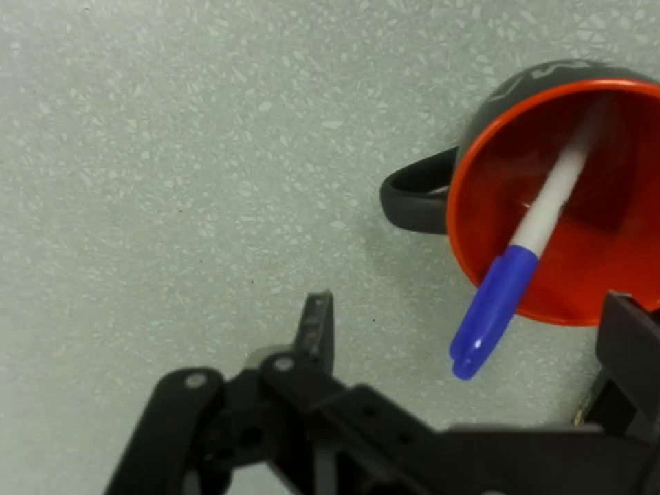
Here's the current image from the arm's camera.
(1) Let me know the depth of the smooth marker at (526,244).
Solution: 17.3 cm from the camera.
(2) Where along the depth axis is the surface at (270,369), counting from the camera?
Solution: Estimated at 11.4 cm.
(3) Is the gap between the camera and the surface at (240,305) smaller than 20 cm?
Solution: No
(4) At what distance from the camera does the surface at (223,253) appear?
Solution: 31.9 cm or so.
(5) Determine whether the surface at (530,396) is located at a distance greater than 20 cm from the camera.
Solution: Yes
